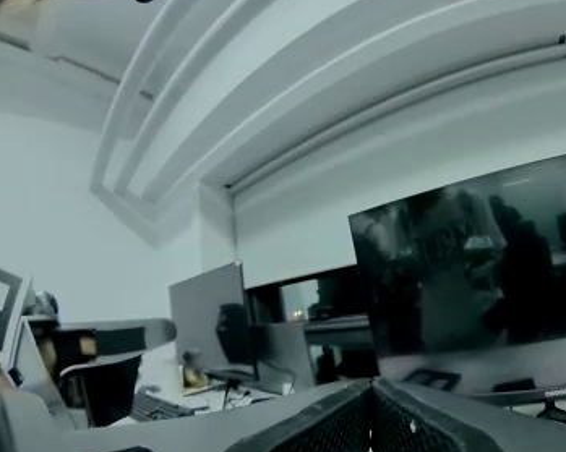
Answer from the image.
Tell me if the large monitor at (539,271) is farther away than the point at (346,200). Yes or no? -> No.
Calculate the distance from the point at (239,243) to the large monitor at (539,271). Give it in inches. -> 53.4in.
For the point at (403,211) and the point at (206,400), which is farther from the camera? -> The point at (206,400).
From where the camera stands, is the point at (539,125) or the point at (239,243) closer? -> The point at (539,125).
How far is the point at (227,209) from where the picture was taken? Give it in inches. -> 58.6in.
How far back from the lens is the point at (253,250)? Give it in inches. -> 52.1in.
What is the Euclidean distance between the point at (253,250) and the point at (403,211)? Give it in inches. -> 40.7in.
